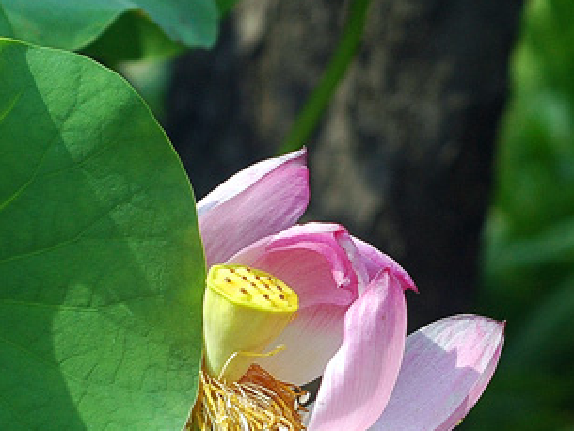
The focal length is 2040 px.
Side to side, the width of the yellow seed pod at (241, 317) is about 28 mm.
The yellow seed pod at (241, 317) lies at roughly 697 mm from the camera.
